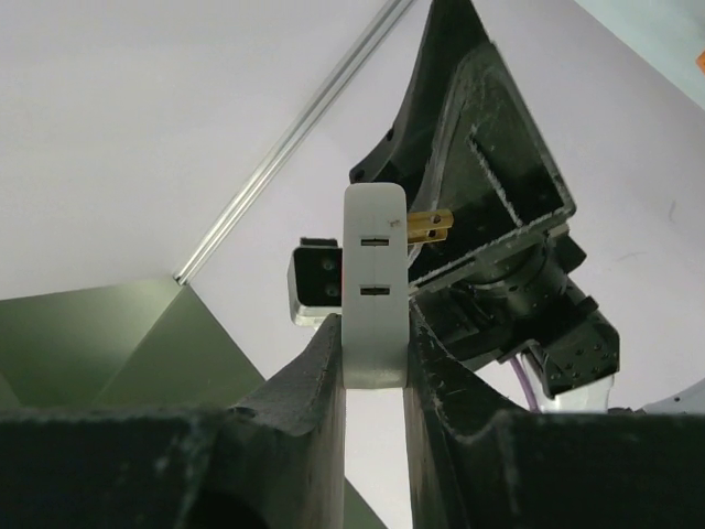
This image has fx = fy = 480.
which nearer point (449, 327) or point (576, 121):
Point (449, 327)
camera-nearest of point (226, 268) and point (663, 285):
Point (663, 285)
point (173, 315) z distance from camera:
1488 mm
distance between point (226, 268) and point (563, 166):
753 mm
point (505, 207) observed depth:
202 mm
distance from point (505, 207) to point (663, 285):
715 mm
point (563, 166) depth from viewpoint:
806 mm
